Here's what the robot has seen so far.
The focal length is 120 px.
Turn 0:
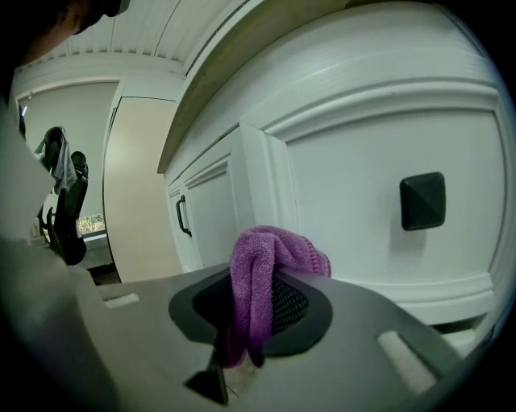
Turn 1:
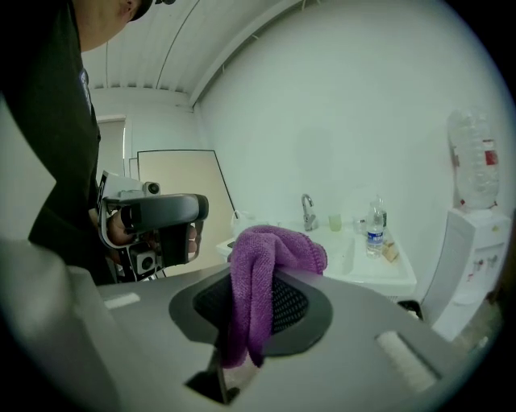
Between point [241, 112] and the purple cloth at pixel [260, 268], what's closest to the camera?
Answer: purple cloth at pixel [260, 268]
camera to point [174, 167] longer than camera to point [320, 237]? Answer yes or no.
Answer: Yes
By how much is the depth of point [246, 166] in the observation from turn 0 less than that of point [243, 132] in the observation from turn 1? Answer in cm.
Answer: 97.1
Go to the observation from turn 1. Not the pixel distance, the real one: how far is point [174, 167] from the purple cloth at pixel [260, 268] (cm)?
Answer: 144.6
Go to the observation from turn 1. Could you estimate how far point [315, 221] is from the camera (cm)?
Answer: 83.8
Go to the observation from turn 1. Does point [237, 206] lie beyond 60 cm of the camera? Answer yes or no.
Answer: Yes
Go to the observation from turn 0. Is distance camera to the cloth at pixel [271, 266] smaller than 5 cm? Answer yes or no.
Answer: No
